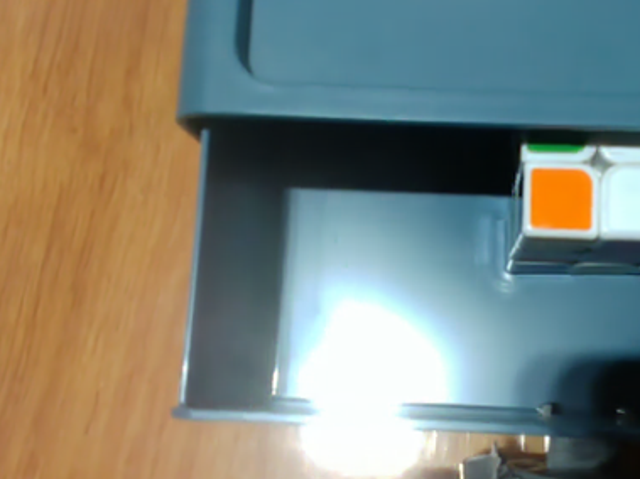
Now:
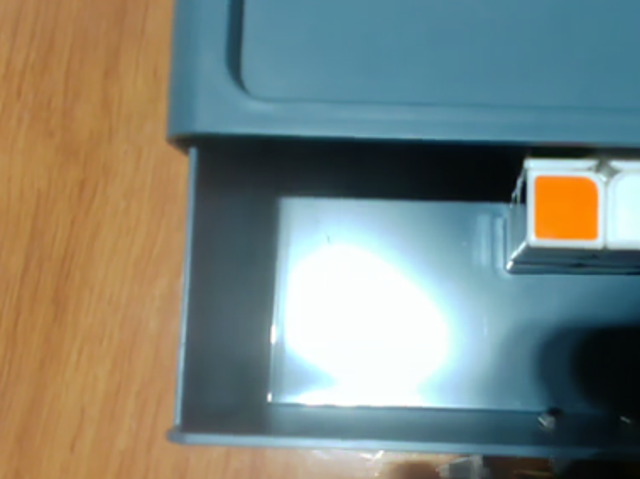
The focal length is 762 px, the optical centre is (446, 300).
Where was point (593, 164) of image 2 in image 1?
[588, 157]
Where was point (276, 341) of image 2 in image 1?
[284, 329]
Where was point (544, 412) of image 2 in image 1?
[542, 404]
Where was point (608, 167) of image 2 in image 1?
[602, 161]
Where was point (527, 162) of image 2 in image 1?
[524, 154]
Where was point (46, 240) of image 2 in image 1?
[66, 230]
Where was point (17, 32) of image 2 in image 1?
[45, 34]
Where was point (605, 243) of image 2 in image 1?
[598, 233]
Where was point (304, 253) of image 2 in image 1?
[313, 247]
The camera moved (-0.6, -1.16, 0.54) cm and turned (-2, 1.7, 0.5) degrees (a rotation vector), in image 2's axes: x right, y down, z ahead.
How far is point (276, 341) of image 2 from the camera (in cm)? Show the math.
Same point in image 1: (284, 329)
Lens distortion: small
With the camera's turn undone = (284, 329) rotated by (2, -1.7, -0.5) degrees = (260, 304)
Shift in y = 304 − 341 = -37 px
Pixels from centre = 304 − 300 = 4 px
Depth = (focal length × move down − pixels from centre × move ahead) ÷ shift = (762 × (-1.16) − 4 × 0.54) ÷ (-37) = (-883.92 − 2.16) ÷ (-37) = -886.08 ÷ (-37) = 23.9 cm
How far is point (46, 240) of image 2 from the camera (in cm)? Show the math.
Same point in image 1: (66, 230)
Lens distortion: small
With the camera's turn undone = (66, 230) rotated by (2, -1.7, -0.5) degrees = (35, 205)
Shift in y = 205 − 240 = -35 px
Pixels from centre = 205 − 300 = -95 px
Depth = (focal length × move down − pixels from centre × move ahead) ÷ shift = (762 × (-1.16) − (-95) × 0.54) ÷ (-35) = (-883.92 − (-51.3)) ÷ (-35) = -832.62 ÷ (-35) = 23.8 cm
